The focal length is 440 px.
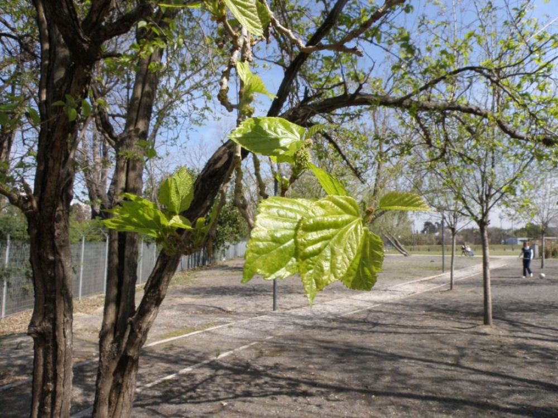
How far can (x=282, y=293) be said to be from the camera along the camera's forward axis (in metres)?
13.0

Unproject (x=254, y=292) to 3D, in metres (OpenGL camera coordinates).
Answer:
(-0.76, -2.57, -13.48)

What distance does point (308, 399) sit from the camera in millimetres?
4910

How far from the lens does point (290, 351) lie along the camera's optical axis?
6734 millimetres

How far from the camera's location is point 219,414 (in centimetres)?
452

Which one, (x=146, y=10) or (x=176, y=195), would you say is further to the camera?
(x=146, y=10)

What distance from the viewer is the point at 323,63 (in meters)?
5.14

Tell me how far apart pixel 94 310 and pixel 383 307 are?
22.5ft

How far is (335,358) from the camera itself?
635 centimetres

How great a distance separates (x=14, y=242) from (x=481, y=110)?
31.5 ft

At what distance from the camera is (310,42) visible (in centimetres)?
331

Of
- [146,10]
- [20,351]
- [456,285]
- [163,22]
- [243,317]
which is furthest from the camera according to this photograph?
[456,285]

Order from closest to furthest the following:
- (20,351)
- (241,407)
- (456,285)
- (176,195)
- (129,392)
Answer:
(176,195), (129,392), (241,407), (20,351), (456,285)

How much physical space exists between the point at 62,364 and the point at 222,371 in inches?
150

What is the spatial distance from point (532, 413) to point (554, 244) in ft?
97.0

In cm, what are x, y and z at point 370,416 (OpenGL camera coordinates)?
(92, -210, -445)

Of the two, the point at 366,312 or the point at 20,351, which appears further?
the point at 366,312

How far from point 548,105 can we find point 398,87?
159cm

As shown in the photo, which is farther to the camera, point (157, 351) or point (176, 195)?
point (157, 351)

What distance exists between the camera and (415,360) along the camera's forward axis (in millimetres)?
6258

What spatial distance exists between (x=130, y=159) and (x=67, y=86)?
48 cm

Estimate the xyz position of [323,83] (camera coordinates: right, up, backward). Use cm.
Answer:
(49, 139, -486)

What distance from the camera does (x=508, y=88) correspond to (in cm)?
443
